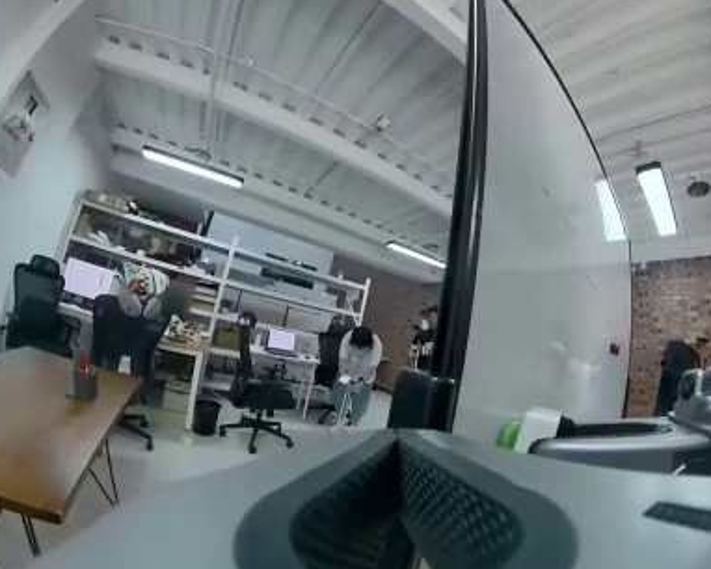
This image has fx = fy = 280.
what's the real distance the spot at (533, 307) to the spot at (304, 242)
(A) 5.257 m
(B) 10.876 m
(A)
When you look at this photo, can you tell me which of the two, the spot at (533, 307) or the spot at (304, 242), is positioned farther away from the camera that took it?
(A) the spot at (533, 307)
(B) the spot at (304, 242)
(B)
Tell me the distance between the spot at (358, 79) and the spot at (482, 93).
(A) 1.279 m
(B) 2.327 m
(B)
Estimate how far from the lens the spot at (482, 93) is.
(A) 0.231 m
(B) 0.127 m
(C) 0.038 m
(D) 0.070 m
(A)
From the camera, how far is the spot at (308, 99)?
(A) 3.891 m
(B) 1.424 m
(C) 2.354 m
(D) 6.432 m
(C)
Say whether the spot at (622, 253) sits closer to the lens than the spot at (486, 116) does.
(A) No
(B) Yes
(A)
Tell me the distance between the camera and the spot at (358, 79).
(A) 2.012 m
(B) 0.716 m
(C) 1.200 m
(A)
